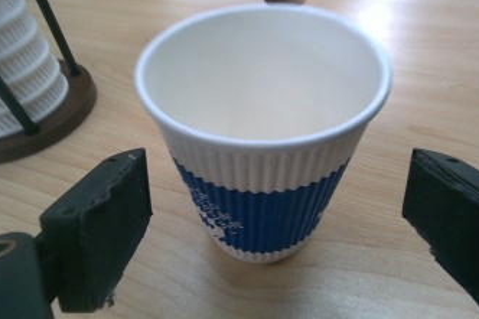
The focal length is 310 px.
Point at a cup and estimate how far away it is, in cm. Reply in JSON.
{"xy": [261, 87], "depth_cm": 14.4}
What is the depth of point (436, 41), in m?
0.282
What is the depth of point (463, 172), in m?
0.077
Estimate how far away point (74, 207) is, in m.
0.064
